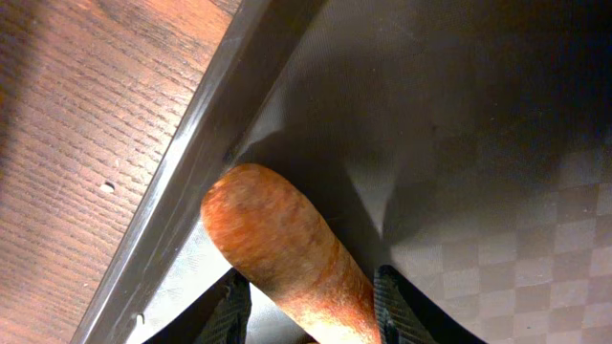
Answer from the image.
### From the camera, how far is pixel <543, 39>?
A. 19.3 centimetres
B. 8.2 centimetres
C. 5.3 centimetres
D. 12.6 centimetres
B

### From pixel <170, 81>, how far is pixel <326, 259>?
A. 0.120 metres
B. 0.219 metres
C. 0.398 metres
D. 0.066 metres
D

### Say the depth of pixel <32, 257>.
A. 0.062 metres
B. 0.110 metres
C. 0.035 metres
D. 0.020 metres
B

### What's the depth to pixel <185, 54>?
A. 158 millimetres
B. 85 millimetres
B

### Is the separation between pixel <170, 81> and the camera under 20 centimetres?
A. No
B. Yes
B

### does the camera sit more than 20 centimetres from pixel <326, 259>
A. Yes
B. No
B

